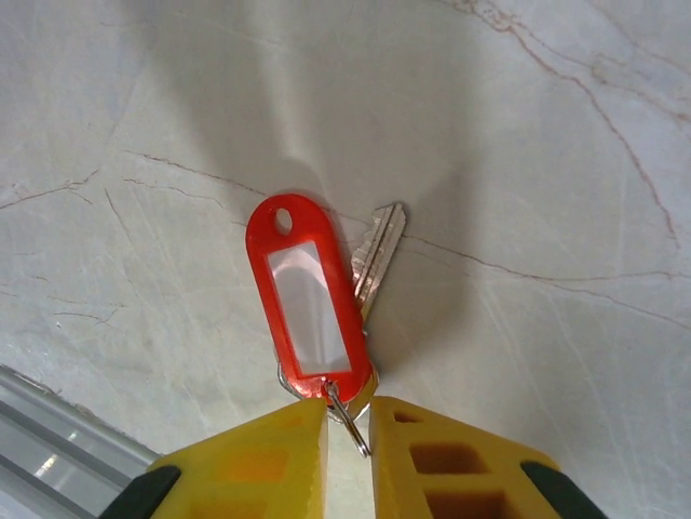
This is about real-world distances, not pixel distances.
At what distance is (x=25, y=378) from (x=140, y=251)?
87mm

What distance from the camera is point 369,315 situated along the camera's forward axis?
93 millimetres

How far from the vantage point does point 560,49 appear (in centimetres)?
6.7

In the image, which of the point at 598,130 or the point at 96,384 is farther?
the point at 96,384

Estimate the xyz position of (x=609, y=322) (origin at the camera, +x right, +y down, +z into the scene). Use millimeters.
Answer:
(48, 11, 75)

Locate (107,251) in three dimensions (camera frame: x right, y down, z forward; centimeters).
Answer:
(-6.7, -0.3, 12.1)

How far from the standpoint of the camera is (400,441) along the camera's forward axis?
0.231 ft

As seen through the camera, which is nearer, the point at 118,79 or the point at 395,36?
the point at 395,36

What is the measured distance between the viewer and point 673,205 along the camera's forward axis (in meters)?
0.07

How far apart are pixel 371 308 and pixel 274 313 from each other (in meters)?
0.02

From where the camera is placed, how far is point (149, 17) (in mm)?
96

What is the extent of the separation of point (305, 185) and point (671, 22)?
0.07 m

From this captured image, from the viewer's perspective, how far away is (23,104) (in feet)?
0.39

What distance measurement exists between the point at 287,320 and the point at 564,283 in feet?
0.19

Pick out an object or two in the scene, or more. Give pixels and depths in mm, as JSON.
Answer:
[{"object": "key", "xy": [308, 303], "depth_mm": 95}]

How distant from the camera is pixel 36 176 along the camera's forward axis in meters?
0.12

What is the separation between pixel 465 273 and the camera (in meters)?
0.08

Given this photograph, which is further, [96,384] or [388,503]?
[96,384]
